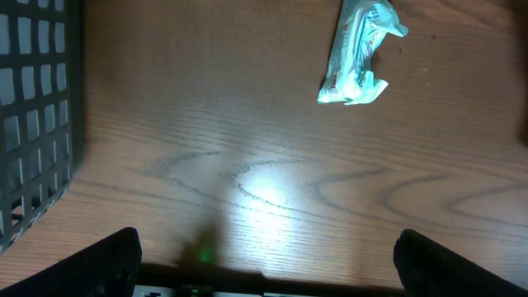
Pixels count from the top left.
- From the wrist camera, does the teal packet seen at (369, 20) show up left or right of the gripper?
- right
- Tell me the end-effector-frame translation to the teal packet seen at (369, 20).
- 96mm right, 71mm up, 204mm forward
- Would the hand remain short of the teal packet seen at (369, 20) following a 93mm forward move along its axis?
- yep
